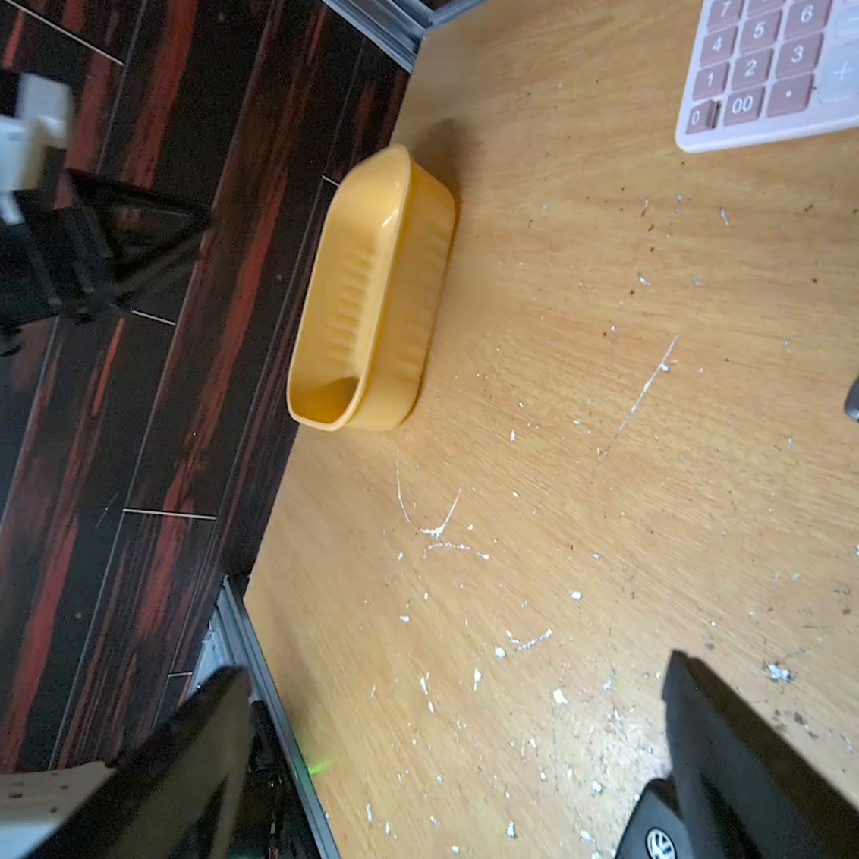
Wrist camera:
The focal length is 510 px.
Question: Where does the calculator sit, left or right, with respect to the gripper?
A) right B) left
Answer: A

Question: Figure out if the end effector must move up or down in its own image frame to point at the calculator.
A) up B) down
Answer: A

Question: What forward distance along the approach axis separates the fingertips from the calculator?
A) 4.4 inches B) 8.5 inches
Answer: B

